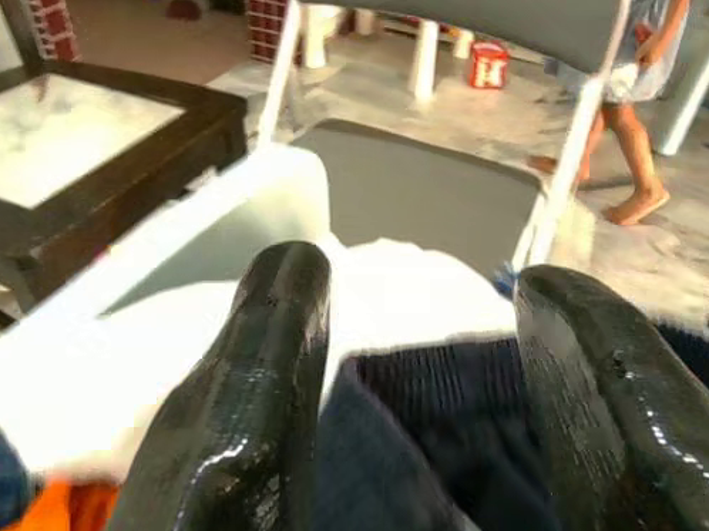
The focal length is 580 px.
Is the surface at [276, 350] set back farther from the camera than the surface at [81, 399]?

no

Less than 60 centimetres between the lens and the surface at [274, 101]?

no

how far is the surface at [81, 399] from the surface at [60, 224] in real life
Tell me briefly.

I get 54.5 centimetres.

How far from the surface at [274, 101] is the surface at [30, 184]? Tell me briefly.

Around 34.1 centimetres, point to point.

Distance of the surface at [524, 6] from the lens? Tell me briefly.

Looks like 68.9 centimetres.

